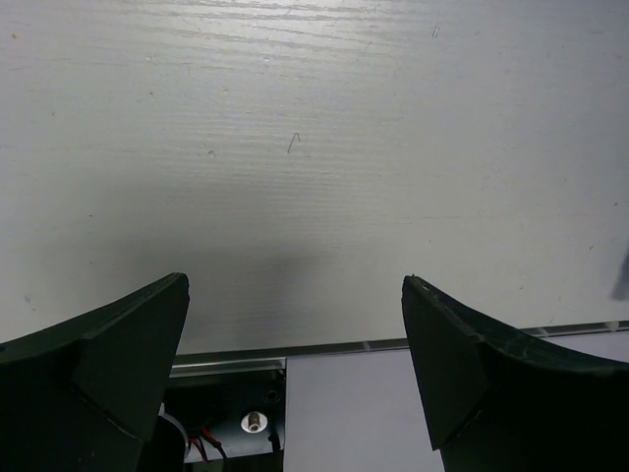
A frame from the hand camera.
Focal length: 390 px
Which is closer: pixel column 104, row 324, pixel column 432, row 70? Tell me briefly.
Pixel column 104, row 324, I think.
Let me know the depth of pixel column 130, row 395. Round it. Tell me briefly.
The camera is 10 cm from pixel column 130, row 395.
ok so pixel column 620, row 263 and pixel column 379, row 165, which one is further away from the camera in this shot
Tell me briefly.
Probably pixel column 620, row 263.
